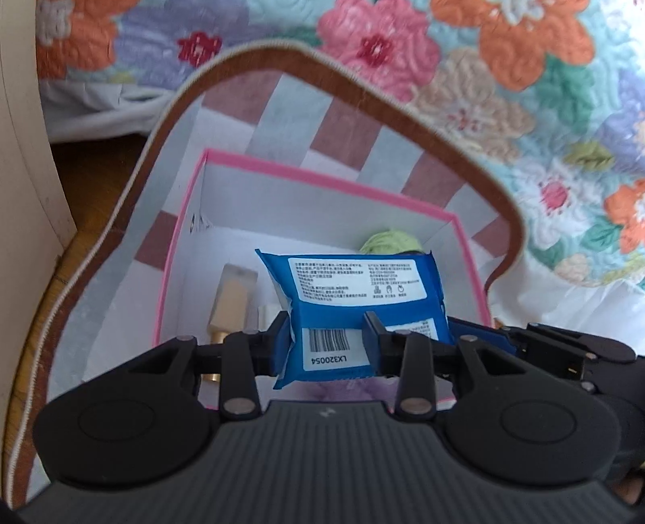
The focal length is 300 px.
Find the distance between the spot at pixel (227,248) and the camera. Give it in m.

0.314 m

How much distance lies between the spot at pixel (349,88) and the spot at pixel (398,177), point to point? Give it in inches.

5.1 in

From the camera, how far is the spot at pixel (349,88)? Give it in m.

0.307 m

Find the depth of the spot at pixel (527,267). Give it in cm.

36.7 cm

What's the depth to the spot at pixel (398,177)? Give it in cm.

37.0 cm

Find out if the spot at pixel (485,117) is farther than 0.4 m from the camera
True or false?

false

